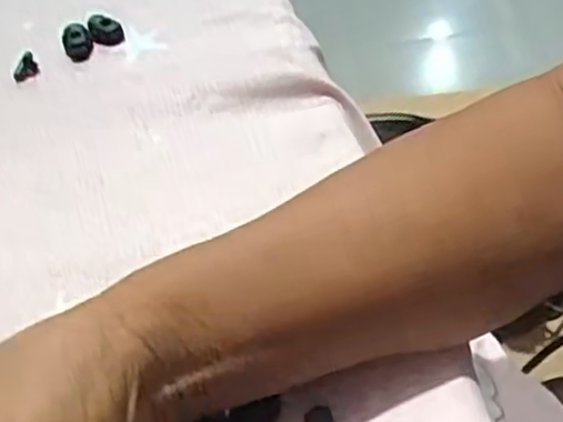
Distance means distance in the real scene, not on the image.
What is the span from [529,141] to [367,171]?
6.4 centimetres

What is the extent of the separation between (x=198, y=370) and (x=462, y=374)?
113mm

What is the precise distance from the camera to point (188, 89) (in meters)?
0.427

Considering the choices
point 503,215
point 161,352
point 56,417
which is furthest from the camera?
point 503,215

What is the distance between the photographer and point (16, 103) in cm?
44.3

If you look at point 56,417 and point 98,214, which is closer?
point 56,417

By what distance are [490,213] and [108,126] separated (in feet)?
0.736

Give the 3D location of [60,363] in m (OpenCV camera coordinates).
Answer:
(-0.064, 0.044, 0.225)

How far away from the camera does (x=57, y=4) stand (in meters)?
0.494

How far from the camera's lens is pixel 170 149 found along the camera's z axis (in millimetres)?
399

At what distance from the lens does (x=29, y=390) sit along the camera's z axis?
216 mm

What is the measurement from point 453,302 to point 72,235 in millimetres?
182

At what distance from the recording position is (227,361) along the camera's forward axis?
0.851 ft

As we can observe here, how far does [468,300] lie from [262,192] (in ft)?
0.409

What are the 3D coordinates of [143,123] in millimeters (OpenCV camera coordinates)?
(-75, -47, 419)

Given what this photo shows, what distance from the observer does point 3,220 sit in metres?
0.382

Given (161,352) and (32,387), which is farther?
(161,352)

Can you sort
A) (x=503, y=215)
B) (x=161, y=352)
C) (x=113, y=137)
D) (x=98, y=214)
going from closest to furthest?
1. (x=161, y=352)
2. (x=503, y=215)
3. (x=98, y=214)
4. (x=113, y=137)

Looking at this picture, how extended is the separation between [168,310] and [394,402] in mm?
103

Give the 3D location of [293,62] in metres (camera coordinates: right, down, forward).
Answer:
(0.007, -0.082, 0.427)

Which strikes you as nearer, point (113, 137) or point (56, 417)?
point (56, 417)

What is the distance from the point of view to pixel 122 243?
36.4 centimetres

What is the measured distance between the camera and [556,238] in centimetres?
30.1
